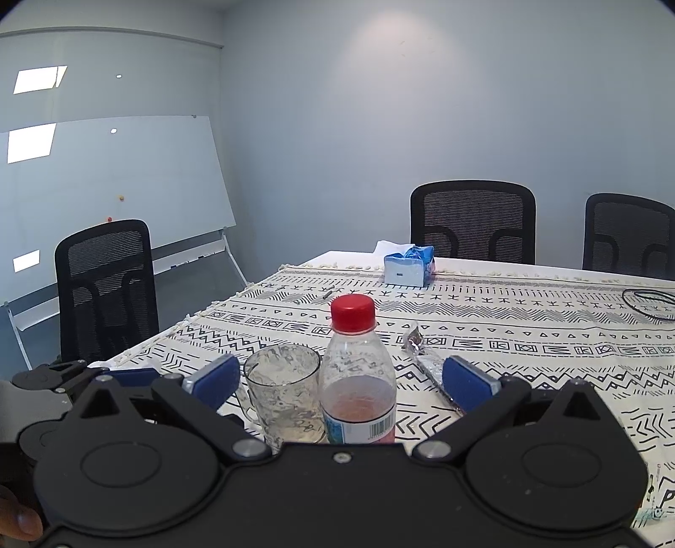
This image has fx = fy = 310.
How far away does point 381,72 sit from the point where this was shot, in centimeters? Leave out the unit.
154.2
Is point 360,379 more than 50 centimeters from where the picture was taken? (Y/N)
N
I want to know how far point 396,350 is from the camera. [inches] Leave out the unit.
18.9
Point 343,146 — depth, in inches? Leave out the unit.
70.2
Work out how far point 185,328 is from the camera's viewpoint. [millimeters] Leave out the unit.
599
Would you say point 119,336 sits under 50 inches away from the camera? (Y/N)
Y
